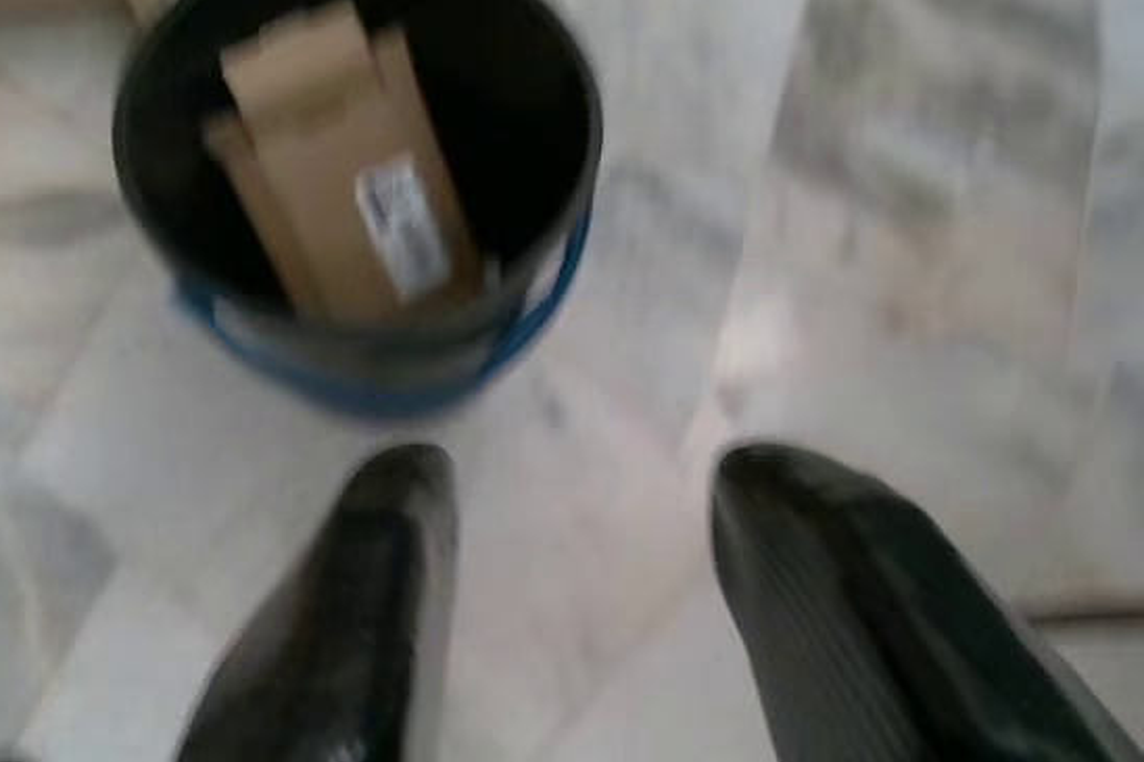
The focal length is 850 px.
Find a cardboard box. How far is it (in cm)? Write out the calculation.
Position in the image: (330, 153)
Edge pixels: (245, 204), (434, 139)
Apparent size = √((434 − 245)² + (204 − 139)²) = 200 px
Physical size ≈ 14.9 cm
Depth = focal length × physical size / apparent size = 850 × 14.9 / 200 = 63.3 cm
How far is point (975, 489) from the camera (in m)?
0.793
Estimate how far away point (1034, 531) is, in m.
0.793
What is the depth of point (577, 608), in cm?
70.7
